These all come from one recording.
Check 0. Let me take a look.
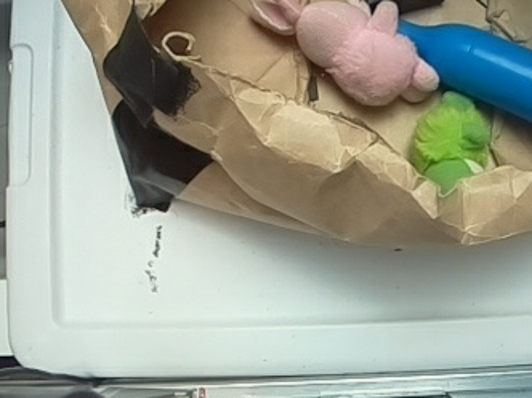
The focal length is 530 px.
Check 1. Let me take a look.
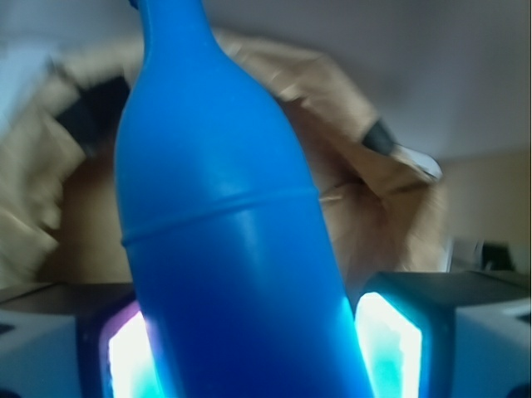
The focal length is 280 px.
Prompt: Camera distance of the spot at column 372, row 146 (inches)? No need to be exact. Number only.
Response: 5

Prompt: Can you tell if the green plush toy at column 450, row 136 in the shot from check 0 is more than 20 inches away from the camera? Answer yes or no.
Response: No.

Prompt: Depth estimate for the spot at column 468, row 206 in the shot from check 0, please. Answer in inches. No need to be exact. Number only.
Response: 8

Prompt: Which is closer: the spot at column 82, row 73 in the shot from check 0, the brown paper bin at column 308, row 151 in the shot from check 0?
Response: brown paper bin at column 308, row 151 in the shot from check 0

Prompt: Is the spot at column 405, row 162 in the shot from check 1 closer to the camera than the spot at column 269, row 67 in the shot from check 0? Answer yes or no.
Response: Yes.

